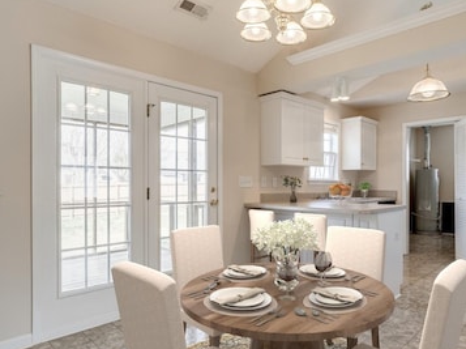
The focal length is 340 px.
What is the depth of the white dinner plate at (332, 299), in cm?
141.9
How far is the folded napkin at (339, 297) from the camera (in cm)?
141.3
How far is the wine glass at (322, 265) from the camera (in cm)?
170.4
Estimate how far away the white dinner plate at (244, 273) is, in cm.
184.9
